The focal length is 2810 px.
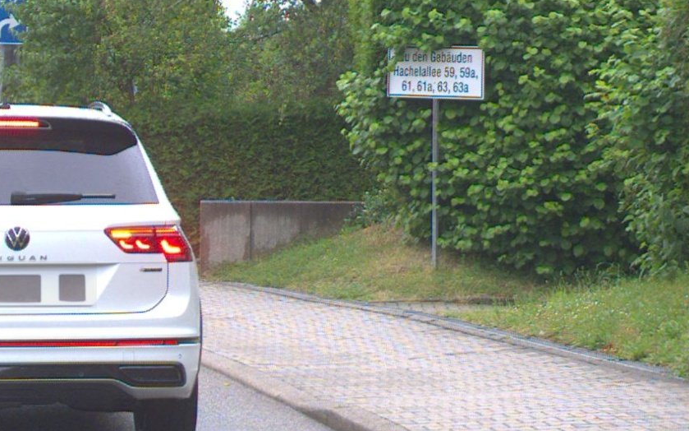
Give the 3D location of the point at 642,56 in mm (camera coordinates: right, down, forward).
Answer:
(2507, -1326, 23683)

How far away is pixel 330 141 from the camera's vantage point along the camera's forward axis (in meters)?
32.9

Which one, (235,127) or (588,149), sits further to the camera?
(235,127)

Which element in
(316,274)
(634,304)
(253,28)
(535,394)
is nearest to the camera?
(535,394)

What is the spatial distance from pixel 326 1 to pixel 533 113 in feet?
31.4

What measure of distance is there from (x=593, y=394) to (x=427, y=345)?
4178mm

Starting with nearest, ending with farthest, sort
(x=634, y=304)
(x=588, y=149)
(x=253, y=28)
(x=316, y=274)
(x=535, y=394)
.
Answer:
(x=535, y=394) → (x=634, y=304) → (x=588, y=149) → (x=316, y=274) → (x=253, y=28)

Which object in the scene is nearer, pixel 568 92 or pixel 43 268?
pixel 43 268

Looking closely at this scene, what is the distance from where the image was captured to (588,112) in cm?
2372

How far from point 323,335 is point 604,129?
13.3 feet

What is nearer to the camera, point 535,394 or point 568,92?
point 535,394

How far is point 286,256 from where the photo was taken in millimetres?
27663

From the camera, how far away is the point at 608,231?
78.6 feet

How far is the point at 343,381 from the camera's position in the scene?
17.3 meters

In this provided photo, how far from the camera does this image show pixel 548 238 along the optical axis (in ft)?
78.7

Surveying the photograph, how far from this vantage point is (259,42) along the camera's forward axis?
107 feet

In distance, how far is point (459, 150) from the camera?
24.5m

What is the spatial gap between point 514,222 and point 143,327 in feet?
39.6

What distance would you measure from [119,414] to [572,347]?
692 centimetres

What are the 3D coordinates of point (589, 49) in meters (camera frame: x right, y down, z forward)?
(2.06, -1.39, 23.74)

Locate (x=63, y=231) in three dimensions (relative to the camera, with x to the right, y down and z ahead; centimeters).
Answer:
(-122, 7, 1226)

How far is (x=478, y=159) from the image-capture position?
24259mm

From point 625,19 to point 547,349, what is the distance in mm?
5765
